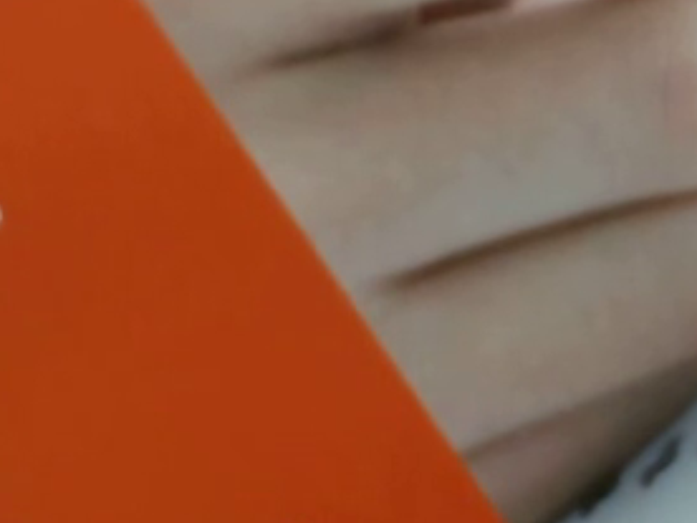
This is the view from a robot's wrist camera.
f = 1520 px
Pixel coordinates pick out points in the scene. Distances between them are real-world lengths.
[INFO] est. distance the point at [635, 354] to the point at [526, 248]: 1 centimetre
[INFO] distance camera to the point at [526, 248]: 10 centimetres
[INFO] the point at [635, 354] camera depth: 10 centimetres
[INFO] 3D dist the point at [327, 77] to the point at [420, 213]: 1 centimetre
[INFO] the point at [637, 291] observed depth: 10 centimetres
